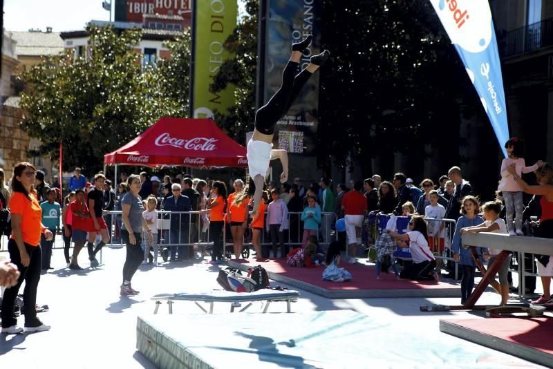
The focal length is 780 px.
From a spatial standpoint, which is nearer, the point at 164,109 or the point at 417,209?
the point at 417,209

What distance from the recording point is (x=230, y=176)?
103 ft

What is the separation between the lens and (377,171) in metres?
43.1

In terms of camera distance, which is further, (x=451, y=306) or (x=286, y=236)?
(x=286, y=236)

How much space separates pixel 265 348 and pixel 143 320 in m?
1.98

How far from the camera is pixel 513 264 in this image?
47.8ft

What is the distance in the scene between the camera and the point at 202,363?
262 inches

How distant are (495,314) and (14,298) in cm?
644

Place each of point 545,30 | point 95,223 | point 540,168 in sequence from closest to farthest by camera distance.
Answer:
point 540,168 → point 95,223 → point 545,30

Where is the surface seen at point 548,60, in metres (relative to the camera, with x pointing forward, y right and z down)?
(28.55, 10.00, -4.56)

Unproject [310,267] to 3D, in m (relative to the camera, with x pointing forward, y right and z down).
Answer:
(17.30, 0.75, 1.84)

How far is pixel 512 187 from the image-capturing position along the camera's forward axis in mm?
10180

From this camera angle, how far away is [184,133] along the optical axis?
910 inches

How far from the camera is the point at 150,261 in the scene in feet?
62.2

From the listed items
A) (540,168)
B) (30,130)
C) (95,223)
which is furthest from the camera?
(30,130)

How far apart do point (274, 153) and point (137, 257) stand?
3689 millimetres

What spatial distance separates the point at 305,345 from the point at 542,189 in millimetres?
4524

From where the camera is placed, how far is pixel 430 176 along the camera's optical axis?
122 feet

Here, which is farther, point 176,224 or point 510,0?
point 510,0

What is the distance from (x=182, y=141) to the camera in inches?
900

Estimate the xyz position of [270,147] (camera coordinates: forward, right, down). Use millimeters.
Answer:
(9977, -76, -475)

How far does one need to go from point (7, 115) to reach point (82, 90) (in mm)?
45762

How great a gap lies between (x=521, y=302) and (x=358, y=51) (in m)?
17.6
